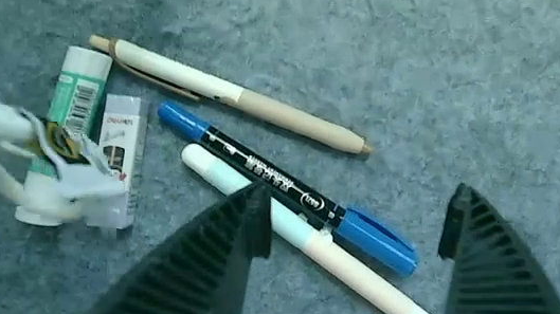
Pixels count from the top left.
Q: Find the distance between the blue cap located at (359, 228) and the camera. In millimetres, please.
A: Relative to the camera, the blue cap located at (359, 228) sits at a depth of 214 millimetres.
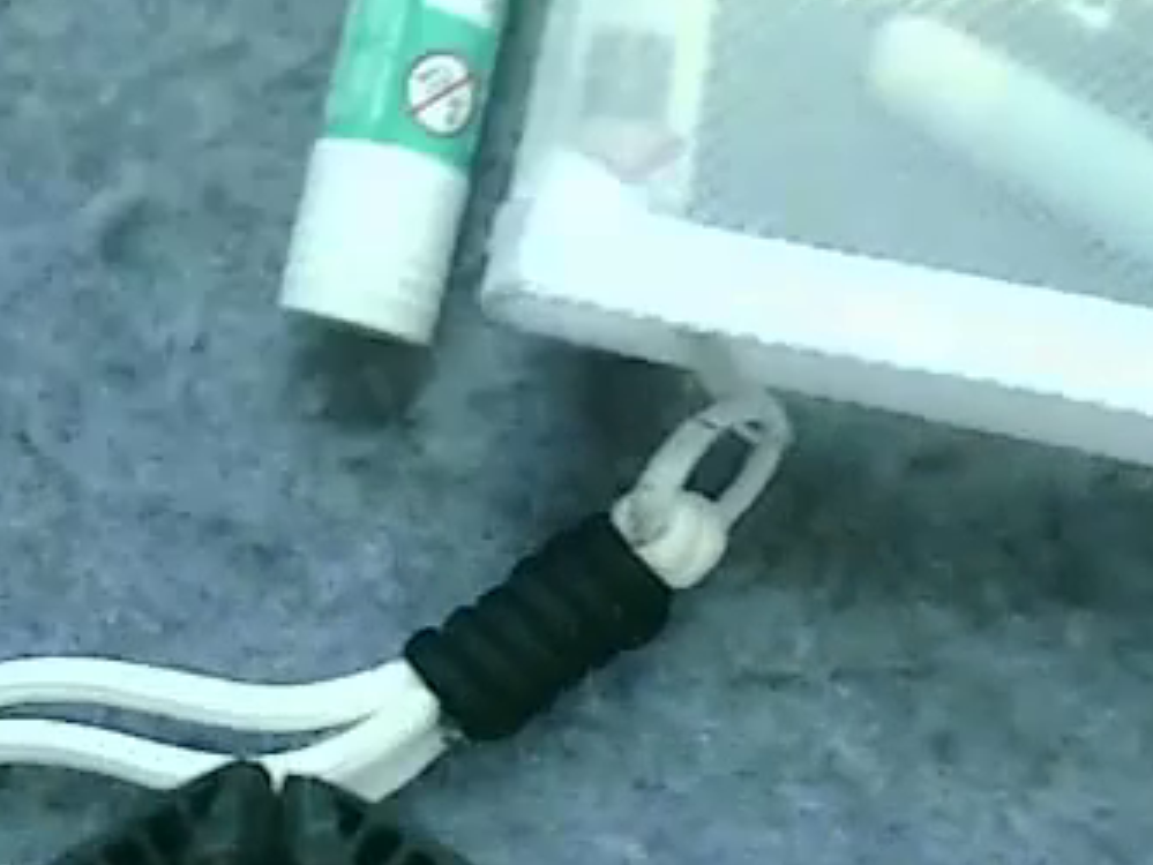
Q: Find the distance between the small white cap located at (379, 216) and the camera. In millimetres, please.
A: Relative to the camera, the small white cap located at (379, 216) sits at a depth of 183 millimetres.
